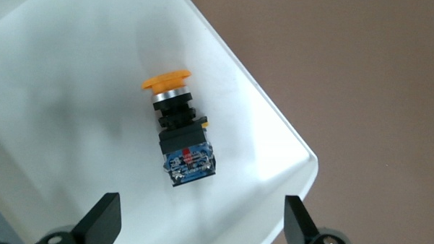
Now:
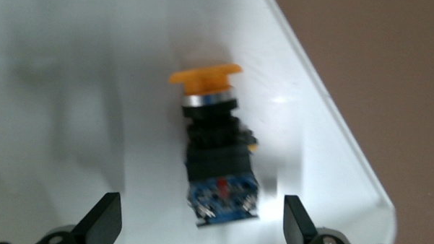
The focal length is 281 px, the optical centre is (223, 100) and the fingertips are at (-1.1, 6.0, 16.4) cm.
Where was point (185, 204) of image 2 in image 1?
[163, 172]
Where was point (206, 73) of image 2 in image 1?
[165, 77]
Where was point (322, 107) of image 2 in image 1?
[257, 93]
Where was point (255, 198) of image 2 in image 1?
[212, 161]
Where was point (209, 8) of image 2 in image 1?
[165, 34]
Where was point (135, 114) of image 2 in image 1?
[121, 115]
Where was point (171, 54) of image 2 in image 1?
[143, 70]
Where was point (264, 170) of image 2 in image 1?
[221, 143]
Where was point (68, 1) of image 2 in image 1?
[63, 45]
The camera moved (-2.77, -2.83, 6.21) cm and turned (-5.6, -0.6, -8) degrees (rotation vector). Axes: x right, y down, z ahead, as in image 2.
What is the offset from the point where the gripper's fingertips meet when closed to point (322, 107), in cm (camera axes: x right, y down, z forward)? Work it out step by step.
Same point in image 1: (257, 93)
Lens distortion: small
With the camera's turn undone = (257, 93) rotated by (5.6, 0.6, 8) degrees = (263, 70)
Shift in x = 263 − 322 = -59 px
Pixels from centre = 263 − 223 = 40 px
Depth = (focal length × move right − pixels from centre × move ahead) ÷ shift = (281 × (-2.77) − 40 × 6.21) ÷ (-59) = (-778.37 − 248.4) ÷ (-59) = -1026.77 ÷ (-59) = 17.4 cm
Right of the camera = (x − centre x) × depth ÷ focal length = (322 − 223) × 17.4 ÷ 281 = 6.1 cm
Down from the camera = (y − centre y) × depth ÷ focal length = (107 − 100) × 17.4 ÷ 281 = 0.4 cm
From the fingertips = (right, down, depth) − fingertips = (6.1, 0.4, 17.4) − (-1.1, 6.0, 16.4) = (7.2, -5.6, 1.0) cm
Between the fingers? no
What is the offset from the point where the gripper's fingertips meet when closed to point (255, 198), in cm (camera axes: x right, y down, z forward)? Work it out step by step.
Same point in image 1: (212, 161)
Lens distortion: small
With the camera's turn undone = (212, 161) rotated by (5.6, 0.6, 8) degrees = (209, 131)
Shift in y = 131 − 198 = -67 px
Pixels from centre = 131 − 100 = 31 px
Depth = (focal length × move down − pixels from centre × move ahead) ÷ shift = (281 × (-2.83) − 31 × 6.21) ÷ (-67) = (-795.23 − 192.51) ÷ (-67) = -987.74 ÷ (-67) = 14.7 cm
Right of the camera = (x − centre x) × depth ÷ focal length = (255 − 223) × 14.7 ÷ 281 = 1.7 cm
Down from the camera = (y − centre y) × depth ÷ focal length = (198 − 100) × 14.7 ÷ 281 = 5.1 cm
From the fingertips = (right, down, depth) − fingertips = (1.7, 5.1, 14.7) − (-1.1, 6.0, 16.4) = (2.8, -0.9, -1.7) cm
Between the fingers? maybe
